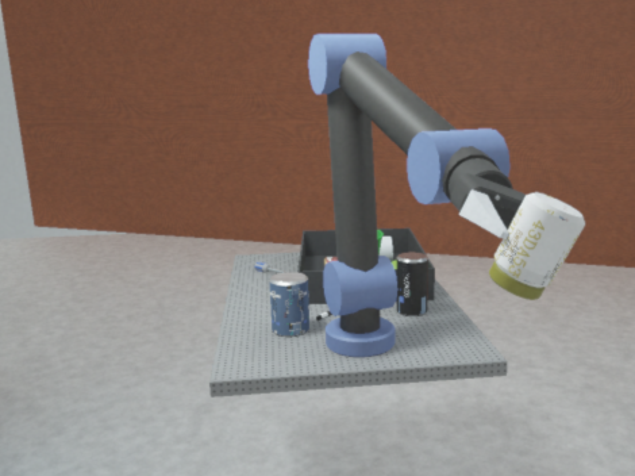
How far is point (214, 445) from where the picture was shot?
2409mm

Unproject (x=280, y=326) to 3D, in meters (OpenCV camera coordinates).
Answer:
(-0.071, 0.169, 1.178)

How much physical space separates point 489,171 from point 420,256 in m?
0.544

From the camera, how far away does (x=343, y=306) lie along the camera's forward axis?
3.484 feet

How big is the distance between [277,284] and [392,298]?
0.220 m

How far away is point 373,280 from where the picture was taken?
3.509 feet

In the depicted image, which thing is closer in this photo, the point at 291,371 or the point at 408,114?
the point at 408,114

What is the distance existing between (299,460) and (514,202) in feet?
6.046

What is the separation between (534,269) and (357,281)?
0.494 metres

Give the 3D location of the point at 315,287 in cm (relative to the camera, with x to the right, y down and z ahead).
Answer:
(-0.4, 10.8, 134.9)

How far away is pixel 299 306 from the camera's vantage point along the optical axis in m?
1.170

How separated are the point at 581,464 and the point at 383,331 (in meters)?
1.519

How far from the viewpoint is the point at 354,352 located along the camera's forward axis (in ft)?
3.531

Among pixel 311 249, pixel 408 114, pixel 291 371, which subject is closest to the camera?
pixel 408 114

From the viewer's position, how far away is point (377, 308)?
1.099 meters

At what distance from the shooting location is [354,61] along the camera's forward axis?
3.288 feet

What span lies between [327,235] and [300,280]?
57.1 centimetres

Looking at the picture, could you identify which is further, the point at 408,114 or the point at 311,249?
the point at 311,249

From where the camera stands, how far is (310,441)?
2.407 m

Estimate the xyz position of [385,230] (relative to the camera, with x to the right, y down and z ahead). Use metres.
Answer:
(0.191, -0.020, 1.723)

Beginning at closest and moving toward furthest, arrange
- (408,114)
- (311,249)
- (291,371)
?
(408,114) < (291,371) < (311,249)

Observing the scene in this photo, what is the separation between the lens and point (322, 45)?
1.017m
